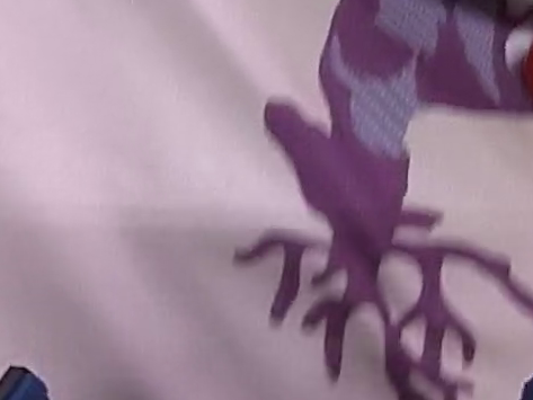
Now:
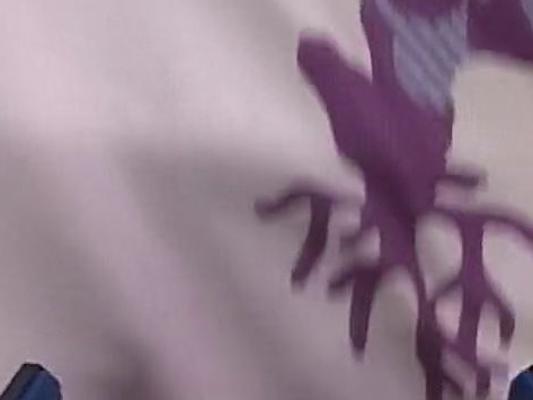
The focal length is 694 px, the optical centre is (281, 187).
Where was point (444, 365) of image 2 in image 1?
[413, 385]
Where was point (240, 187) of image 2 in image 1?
[220, 240]
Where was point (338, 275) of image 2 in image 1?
[312, 311]
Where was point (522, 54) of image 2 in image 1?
[469, 101]
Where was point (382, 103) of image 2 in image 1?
[343, 156]
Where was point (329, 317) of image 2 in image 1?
[306, 348]
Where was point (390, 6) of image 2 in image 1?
[345, 68]
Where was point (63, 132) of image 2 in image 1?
[62, 199]
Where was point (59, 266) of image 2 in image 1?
[64, 317]
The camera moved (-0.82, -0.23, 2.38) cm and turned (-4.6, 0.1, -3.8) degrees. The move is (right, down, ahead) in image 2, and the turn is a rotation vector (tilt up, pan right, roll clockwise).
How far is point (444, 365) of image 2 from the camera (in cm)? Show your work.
Same point in image 1: (413, 385)
Lens distortion: too large to triangulate
Estimated depth ≈ 17.4 cm
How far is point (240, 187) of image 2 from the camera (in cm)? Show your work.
Same point in image 1: (220, 240)
Lens distortion: small
Corrected for the turn = (220, 240) rotated by (4.6, -0.1, 3.8) degrees = (217, 180)
Parallax in x = 217 − 240 = -23 px
Pixels from centre = 217 − 281 = -64 px
Depth = (focal length × move right − pixels from centre × move ahead) / parallax = (694 × (-0.82) − (-64) × 2.38) / (-23) = (-569.08 − (-152.32)) / (-23) = -416.76 / (-23) = 18.1 cm
